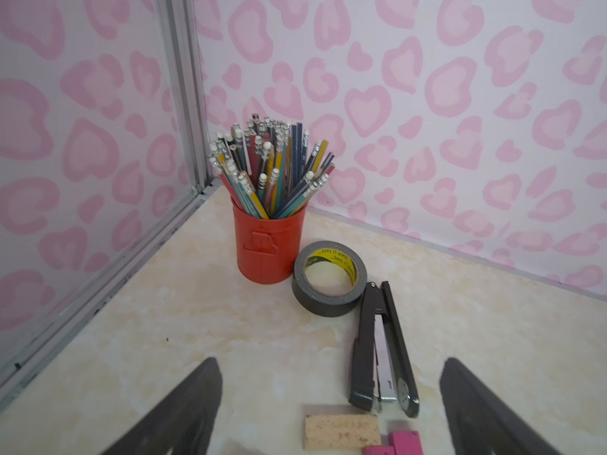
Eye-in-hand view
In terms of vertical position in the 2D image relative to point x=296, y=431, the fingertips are further up.
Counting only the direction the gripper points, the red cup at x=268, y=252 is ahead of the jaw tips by 21.3 centimeters.
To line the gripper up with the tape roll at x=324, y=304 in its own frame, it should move 0.7 centimeters to the left and 14.6 centimeters down.
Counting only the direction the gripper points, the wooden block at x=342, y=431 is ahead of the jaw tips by 7.5 centimeters.
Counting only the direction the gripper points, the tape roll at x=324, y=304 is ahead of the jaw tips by 18.8 centimeters.
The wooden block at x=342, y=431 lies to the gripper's right.
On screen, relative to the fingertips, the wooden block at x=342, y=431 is lower.
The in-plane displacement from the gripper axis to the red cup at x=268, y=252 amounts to 7.9 centimeters to the left and 8.7 centimeters down.
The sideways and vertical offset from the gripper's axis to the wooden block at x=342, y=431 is 1.1 centimeters to the right and 19.3 centimeters down.
